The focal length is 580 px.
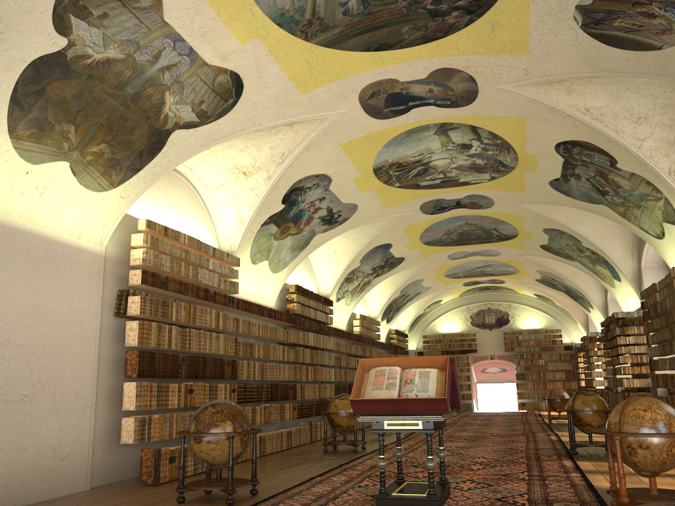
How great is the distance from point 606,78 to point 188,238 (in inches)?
340

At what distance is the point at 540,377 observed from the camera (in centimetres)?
3517

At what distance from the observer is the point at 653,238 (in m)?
15.0

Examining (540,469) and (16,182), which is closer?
(16,182)

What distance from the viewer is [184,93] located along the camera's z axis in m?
9.99

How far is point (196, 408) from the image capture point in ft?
43.8

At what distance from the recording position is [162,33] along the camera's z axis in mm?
8686

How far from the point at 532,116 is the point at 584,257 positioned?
1092 centimetres

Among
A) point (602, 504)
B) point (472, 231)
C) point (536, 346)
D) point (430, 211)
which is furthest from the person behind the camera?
point (536, 346)

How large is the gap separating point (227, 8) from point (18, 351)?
595 cm

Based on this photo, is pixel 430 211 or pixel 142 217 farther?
pixel 430 211

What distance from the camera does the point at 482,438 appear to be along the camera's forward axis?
17398 mm

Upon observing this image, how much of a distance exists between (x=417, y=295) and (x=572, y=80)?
22.5m

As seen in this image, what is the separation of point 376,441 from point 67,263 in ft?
35.6

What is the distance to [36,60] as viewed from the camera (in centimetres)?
787

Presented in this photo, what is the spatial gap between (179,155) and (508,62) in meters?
6.34

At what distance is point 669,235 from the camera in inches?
548

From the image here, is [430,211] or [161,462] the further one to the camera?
[430,211]

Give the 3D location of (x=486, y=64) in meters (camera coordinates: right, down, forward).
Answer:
(2.74, -3.70, 10.78)

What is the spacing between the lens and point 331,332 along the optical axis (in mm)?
21543

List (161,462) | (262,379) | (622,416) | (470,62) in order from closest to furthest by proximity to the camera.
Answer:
(622,416) → (161,462) → (470,62) → (262,379)

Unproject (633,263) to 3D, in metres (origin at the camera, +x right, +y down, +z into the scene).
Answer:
(9.76, -0.03, 19.30)

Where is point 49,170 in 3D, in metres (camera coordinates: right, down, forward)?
(-4.46, -1.46, 9.05)
